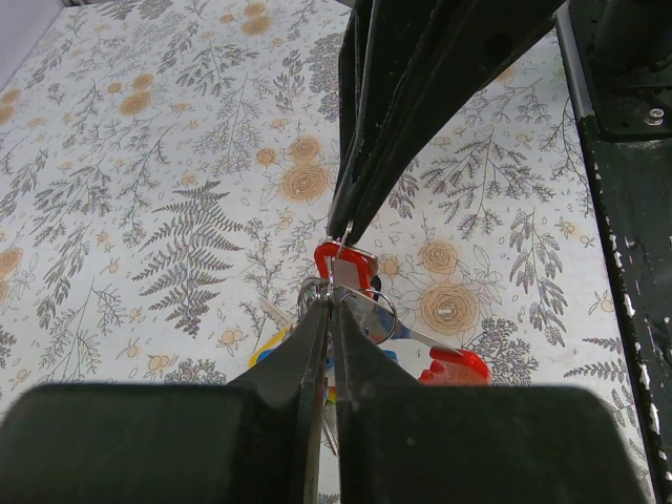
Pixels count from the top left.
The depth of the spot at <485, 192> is 13.0 in.
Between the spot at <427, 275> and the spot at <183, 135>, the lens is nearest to the spot at <427, 275>.
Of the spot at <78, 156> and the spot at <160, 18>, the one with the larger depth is the spot at <160, 18>.
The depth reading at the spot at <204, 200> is 15.1 in.
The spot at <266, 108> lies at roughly 17.0 in from the camera.
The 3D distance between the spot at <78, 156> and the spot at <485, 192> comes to 17.0 in.
